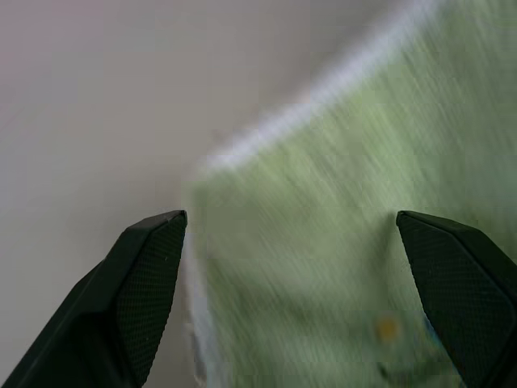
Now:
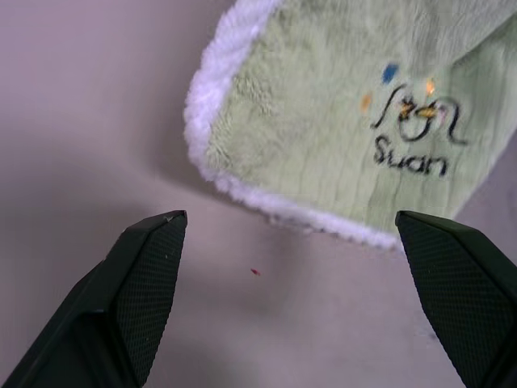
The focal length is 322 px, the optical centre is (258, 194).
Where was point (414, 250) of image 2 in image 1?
on the gripper
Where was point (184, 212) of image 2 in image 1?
on the gripper
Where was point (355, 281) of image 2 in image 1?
out of view
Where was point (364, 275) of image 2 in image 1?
out of view
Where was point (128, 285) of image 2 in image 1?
on the gripper
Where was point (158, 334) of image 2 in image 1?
on the gripper
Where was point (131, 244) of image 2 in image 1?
on the gripper
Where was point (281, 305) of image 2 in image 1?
out of view
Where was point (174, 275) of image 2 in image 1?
on the gripper
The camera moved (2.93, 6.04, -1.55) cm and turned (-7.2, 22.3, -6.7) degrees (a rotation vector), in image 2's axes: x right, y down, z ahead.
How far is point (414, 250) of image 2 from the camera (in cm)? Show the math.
Same point in image 1: it moves with the camera, so can't triangulate
Depth ≈ 9.5 cm
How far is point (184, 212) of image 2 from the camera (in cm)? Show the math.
Same point in image 1: it moves with the camera, so can't triangulate
Depth ≈ 10.1 cm
